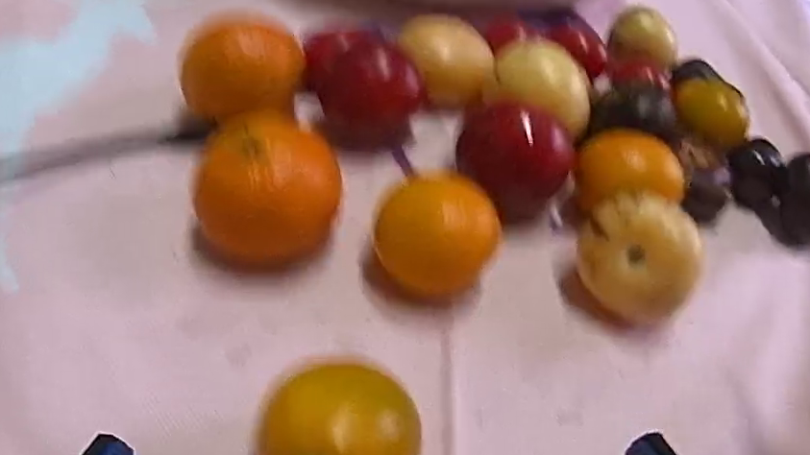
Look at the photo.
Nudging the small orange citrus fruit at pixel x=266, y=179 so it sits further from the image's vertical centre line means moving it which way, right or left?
Left.
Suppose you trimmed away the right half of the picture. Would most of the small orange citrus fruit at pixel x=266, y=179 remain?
Yes.
